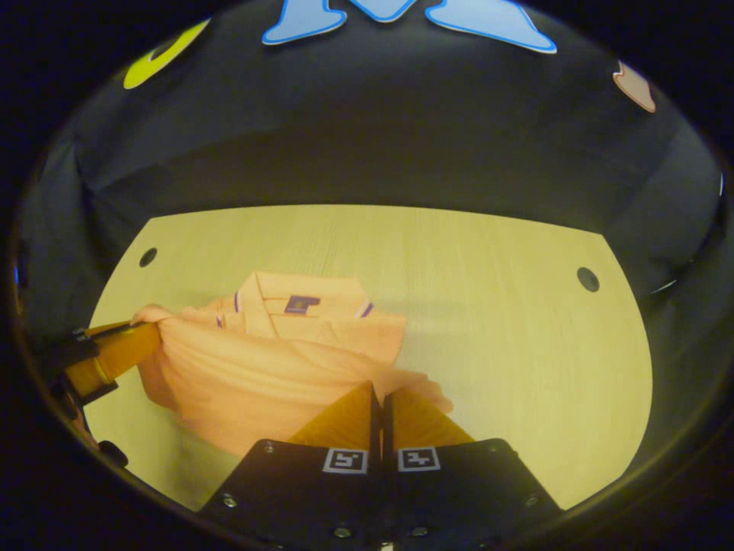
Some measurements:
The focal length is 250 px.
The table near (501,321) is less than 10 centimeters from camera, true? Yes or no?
No.
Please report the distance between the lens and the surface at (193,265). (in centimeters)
It's about 35.4 centimeters away.
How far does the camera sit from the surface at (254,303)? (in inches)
Around 11.7 inches.
